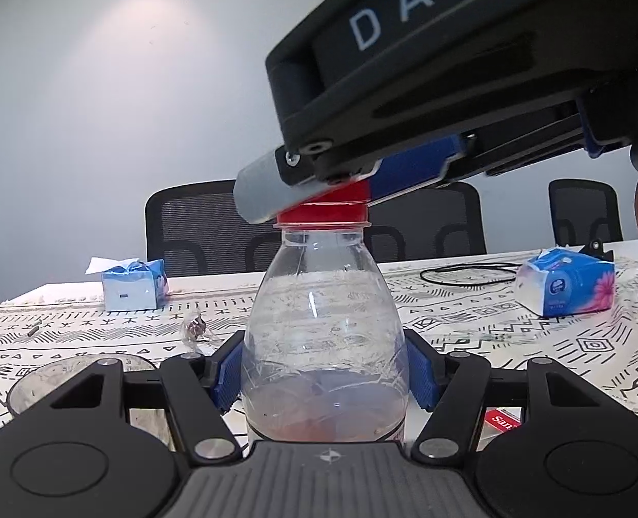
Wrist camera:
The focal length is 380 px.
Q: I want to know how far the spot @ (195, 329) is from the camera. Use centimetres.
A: 44.9
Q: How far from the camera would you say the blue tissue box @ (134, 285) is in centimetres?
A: 60.4
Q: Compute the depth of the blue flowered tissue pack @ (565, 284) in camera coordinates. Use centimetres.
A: 44.7
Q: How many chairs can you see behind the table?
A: Three chairs
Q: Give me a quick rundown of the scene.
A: A gripper is holding a clear bottle at a table with a black and white patterned cloth, while another black robotic arm reaches in over the cap. Blue and white tissue packs and a black cable are on the table. Dark office chairs stand behind it against a plain pale wall.
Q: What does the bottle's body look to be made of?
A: It looks like clear plastic.
